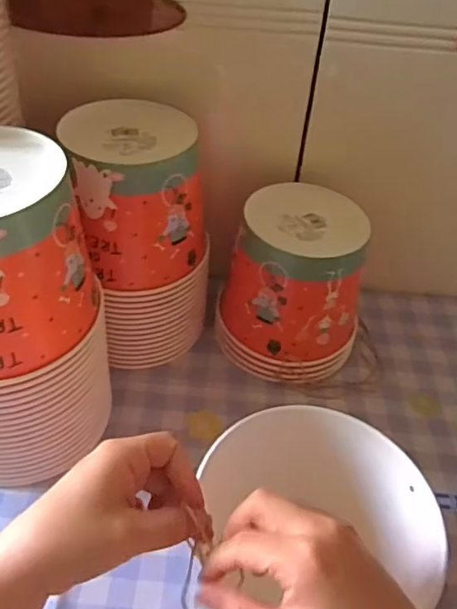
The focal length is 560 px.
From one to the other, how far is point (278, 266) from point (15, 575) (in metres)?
0.340

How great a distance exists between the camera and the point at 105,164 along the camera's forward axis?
478mm

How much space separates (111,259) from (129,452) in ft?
0.806

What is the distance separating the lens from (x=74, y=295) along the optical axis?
42.0 cm

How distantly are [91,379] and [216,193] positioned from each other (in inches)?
12.64

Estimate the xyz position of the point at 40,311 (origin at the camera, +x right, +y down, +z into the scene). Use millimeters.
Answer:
(-135, 4, 397)

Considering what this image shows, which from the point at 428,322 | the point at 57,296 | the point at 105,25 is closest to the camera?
the point at 57,296

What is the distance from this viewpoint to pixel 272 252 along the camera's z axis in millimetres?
532

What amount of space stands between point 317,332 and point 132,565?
0.269m

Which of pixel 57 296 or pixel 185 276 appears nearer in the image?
pixel 57 296

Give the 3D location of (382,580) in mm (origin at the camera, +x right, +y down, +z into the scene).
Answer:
(76, 135, 283)

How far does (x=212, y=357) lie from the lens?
633 mm

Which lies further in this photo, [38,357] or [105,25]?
[105,25]

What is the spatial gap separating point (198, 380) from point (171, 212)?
0.652 ft

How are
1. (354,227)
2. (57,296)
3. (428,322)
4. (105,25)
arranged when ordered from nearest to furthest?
(57,296) < (105,25) < (354,227) < (428,322)

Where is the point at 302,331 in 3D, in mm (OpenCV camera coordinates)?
(74, 26, 565)

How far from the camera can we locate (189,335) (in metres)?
0.631

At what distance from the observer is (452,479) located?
548mm

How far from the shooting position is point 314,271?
52.8 centimetres

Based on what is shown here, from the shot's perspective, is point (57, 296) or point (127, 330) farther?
point (127, 330)

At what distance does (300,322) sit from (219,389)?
0.116m

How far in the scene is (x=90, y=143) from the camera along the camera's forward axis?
0.496m

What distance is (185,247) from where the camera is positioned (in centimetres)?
54.1
